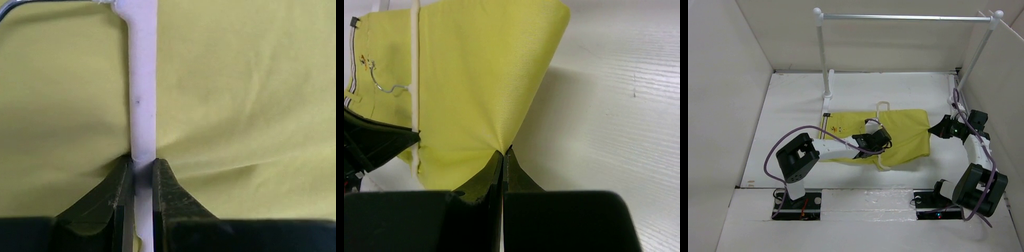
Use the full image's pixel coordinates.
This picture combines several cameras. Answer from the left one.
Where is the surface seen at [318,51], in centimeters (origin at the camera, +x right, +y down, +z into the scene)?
(7.4, -3.7, 15.4)

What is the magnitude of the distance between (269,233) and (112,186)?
77 millimetres

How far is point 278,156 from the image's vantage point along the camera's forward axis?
0.18m

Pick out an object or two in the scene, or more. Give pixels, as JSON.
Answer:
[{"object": "hanger", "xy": [142, 55]}]

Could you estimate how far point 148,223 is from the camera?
143 mm

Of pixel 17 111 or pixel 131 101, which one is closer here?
pixel 17 111

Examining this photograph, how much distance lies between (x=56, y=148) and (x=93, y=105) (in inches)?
0.89

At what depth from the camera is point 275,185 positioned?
18.8 centimetres

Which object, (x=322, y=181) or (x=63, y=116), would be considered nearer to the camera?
(x=63, y=116)

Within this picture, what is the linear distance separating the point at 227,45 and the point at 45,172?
0.315 feet

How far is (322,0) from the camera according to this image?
0.14m

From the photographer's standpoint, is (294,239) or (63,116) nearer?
(294,239)

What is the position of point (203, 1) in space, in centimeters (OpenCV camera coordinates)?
(1.5, -5.3, 13.2)

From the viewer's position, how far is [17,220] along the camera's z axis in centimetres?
3.3

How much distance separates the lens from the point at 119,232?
68 millimetres

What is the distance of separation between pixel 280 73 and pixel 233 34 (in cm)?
3.2

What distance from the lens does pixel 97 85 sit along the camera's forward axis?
0.12 metres

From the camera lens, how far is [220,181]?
17.3 centimetres
